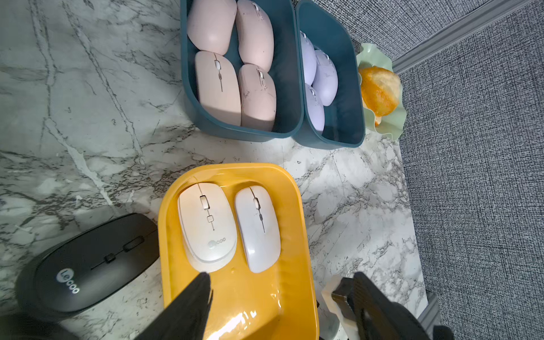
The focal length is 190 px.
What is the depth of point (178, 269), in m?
0.21
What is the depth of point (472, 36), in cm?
51.2
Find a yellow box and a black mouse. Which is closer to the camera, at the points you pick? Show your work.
Yellow box: pixel (263, 305), depth ≈ 26.8 cm
Black mouse: pixel (89, 266), depth ≈ 15.5 cm
Comparison: 15.5 < 26.8
Closer to the camera: black mouse
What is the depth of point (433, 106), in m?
0.58
